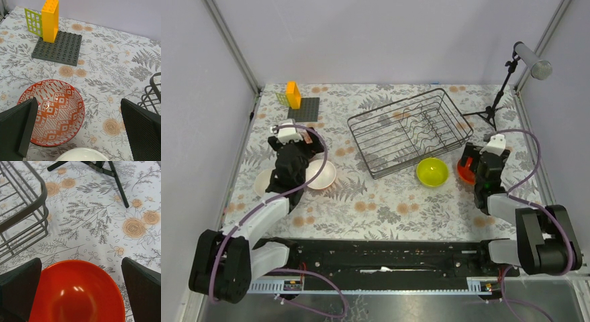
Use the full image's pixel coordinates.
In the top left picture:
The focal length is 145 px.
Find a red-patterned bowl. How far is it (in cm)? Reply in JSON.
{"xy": [53, 115], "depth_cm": 29.0}
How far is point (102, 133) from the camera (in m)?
0.312
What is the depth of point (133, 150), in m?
0.112
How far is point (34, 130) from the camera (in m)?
0.259
